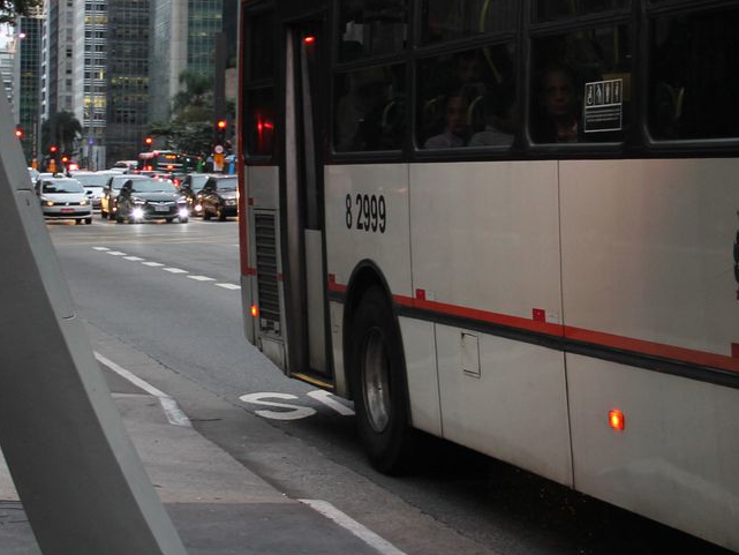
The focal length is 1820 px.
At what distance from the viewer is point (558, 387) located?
8.19 m

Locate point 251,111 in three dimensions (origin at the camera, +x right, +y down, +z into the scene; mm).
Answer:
(-824, -1164, 12735)

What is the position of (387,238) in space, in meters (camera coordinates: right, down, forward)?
(0.10, -0.22, 10.40)

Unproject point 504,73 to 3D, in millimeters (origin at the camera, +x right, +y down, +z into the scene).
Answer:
(654, -990, 8841)

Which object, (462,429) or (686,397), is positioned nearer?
(686,397)

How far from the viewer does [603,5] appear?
783 centimetres

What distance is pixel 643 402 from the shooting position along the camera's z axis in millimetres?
7368

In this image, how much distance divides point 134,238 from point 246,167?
31.2 metres

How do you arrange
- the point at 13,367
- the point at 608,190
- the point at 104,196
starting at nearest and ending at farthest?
the point at 13,367 < the point at 608,190 < the point at 104,196

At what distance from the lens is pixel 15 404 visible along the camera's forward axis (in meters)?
6.16

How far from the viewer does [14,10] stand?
42.0 metres

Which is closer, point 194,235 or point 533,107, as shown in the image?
point 533,107

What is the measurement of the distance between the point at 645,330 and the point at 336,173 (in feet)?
13.7

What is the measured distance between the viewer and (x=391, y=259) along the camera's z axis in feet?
33.9

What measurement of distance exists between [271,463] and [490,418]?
235 cm

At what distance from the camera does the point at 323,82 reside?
1142 cm

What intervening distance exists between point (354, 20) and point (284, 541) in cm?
376

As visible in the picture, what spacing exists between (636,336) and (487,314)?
1.70m

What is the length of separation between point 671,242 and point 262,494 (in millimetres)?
3403

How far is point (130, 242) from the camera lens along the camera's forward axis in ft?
133

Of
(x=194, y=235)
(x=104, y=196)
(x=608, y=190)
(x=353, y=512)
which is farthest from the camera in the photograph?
(x=104, y=196)

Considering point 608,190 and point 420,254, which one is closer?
point 608,190

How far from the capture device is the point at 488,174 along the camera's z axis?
8970mm
